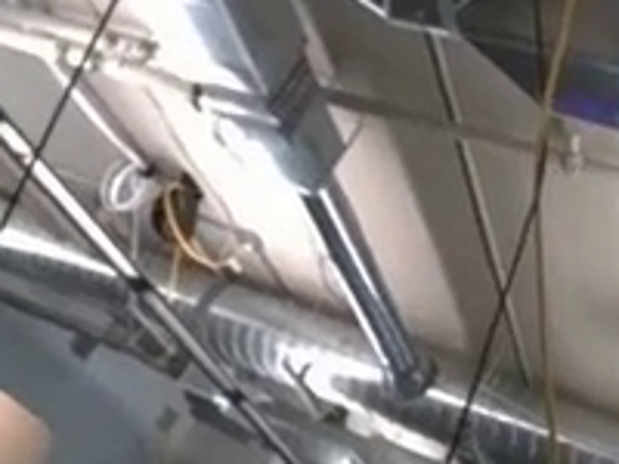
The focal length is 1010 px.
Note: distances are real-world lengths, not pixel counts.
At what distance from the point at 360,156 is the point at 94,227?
1402mm

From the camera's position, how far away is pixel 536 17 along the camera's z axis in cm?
221.1

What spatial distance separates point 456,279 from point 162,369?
182.4 centimetres

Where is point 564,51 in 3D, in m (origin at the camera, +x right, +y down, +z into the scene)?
(0.566, -0.399, 2.223)

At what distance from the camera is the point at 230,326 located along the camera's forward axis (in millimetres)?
4684

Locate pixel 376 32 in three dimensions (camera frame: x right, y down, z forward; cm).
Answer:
(21.4, -59.7, 315.1)

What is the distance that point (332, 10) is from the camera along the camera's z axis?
3.19 meters

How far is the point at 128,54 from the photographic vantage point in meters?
3.63

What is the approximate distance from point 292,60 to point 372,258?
100.8 centimetres

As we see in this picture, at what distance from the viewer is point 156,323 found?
4880mm

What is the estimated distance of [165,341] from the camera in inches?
194.25

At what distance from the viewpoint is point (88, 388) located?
15.883ft

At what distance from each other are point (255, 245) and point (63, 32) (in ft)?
3.80

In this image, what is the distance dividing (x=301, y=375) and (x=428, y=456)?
708 millimetres

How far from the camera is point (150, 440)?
471.4 centimetres

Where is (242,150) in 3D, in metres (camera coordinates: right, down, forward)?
(-0.209, -0.267, 3.539)

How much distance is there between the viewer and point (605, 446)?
3.96 meters
